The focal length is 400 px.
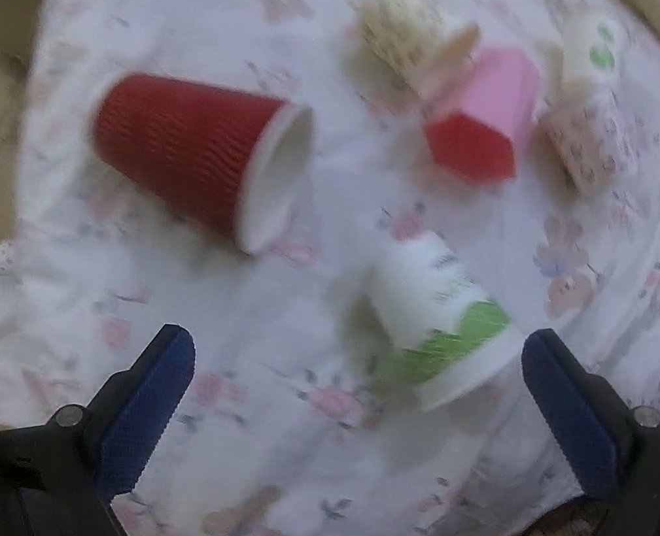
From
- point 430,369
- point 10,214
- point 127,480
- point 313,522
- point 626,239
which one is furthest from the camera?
point 626,239

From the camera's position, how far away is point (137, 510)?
0.190 metres

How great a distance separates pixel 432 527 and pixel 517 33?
0.408m

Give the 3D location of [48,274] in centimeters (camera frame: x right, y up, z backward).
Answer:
(-18.0, -1.0, -21.3)

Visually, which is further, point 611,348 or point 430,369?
point 611,348

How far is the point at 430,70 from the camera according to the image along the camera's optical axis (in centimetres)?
23.7

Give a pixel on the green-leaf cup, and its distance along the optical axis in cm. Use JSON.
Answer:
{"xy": [437, 318], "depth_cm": 18.8}

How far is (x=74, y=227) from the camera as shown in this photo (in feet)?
0.726

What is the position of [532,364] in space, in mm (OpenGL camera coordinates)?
(58, -30, -105)

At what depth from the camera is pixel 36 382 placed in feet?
0.648

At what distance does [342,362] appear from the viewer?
0.778 ft

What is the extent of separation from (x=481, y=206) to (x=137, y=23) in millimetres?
299

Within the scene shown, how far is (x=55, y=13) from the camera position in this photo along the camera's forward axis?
0.245 m

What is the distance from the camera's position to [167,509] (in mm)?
194

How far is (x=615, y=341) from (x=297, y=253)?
240 millimetres

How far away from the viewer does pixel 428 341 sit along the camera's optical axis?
0.187 m

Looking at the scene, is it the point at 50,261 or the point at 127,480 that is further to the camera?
the point at 50,261

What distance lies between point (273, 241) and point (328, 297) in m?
0.048
